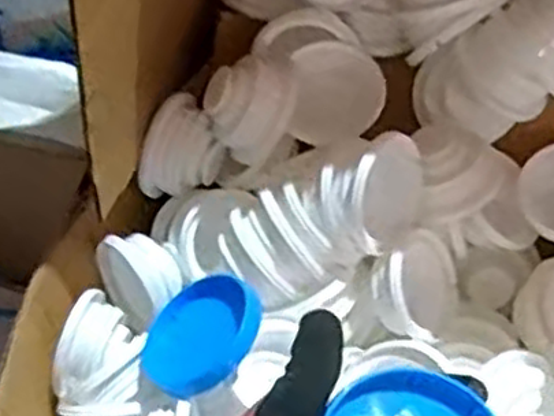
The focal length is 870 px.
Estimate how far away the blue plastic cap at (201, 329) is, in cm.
52.9
